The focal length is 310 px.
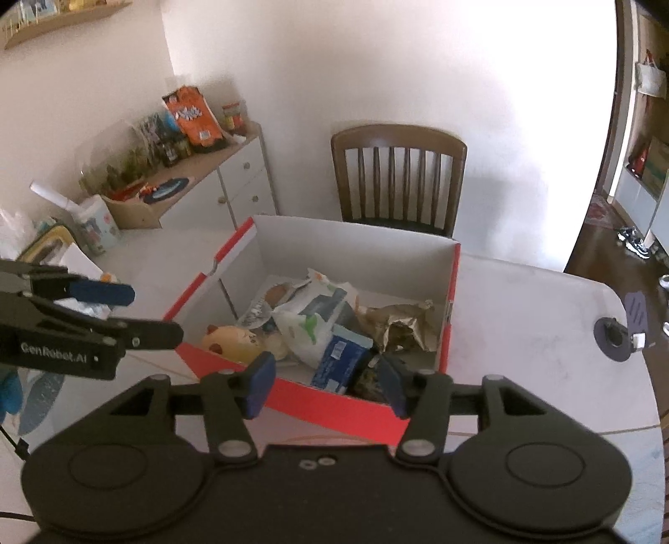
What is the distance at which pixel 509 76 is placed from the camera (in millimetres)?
673

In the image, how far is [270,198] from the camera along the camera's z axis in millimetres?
1218

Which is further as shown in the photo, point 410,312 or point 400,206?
point 400,206

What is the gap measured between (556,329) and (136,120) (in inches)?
50.20

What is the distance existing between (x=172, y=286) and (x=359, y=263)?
32.7cm

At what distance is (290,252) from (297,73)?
799 mm

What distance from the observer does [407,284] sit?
0.396 m

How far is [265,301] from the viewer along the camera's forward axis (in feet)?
1.112

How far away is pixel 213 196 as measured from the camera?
2.821 ft

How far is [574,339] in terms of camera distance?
0.327 meters

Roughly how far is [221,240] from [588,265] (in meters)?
2.062

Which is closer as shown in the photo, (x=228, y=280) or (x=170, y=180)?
(x=228, y=280)

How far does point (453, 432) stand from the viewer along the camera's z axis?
282 mm

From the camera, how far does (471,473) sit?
0.149 feet

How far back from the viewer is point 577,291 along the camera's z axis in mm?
384

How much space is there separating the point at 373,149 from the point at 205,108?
1.895 ft

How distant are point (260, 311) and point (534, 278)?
411 millimetres

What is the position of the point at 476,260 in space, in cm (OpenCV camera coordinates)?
(23.9, -4.2, 45.8)

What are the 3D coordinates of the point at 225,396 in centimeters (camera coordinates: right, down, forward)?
(-2.8, 3.0, 7.8)

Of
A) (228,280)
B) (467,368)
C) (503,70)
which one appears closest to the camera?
(467,368)

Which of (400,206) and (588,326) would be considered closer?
(588,326)

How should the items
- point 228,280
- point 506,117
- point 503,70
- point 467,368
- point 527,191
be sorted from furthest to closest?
point 527,191 → point 506,117 → point 503,70 → point 228,280 → point 467,368

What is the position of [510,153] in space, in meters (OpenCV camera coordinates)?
(0.623, -0.452, 0.857)
